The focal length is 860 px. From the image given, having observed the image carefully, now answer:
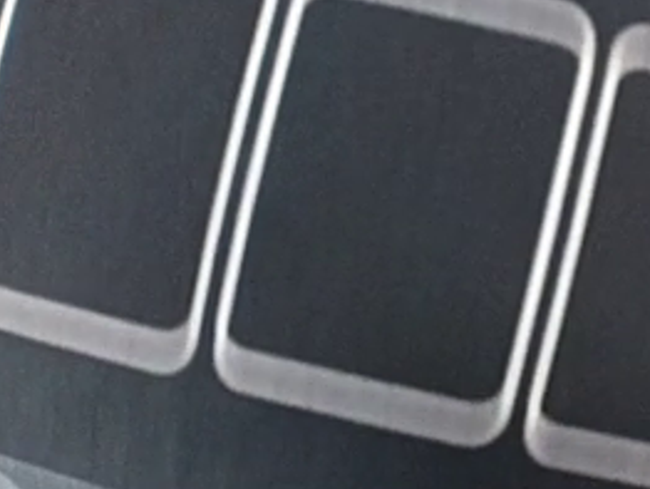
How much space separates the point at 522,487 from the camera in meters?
0.09

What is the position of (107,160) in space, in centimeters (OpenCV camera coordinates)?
(-2.5, -1.0, 9.6)

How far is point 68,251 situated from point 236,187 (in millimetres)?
22

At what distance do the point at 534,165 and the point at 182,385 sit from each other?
1.81 inches

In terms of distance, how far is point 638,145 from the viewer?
87 mm

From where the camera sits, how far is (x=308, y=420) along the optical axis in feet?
0.31

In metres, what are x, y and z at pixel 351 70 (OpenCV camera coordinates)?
(0.003, -0.019, 0.092)

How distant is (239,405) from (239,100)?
0.03 meters

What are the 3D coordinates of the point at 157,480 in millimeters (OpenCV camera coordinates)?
(-20, 27, 96)

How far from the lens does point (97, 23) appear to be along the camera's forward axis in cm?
9.6

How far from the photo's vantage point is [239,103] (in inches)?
3.69

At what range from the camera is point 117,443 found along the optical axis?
9.7cm

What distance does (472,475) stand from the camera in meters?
0.09

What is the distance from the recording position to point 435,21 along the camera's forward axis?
0.296 ft

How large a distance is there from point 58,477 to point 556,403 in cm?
5.9

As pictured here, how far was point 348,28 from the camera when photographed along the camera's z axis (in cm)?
9.2

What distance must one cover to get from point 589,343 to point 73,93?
0.07m

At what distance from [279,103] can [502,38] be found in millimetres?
25
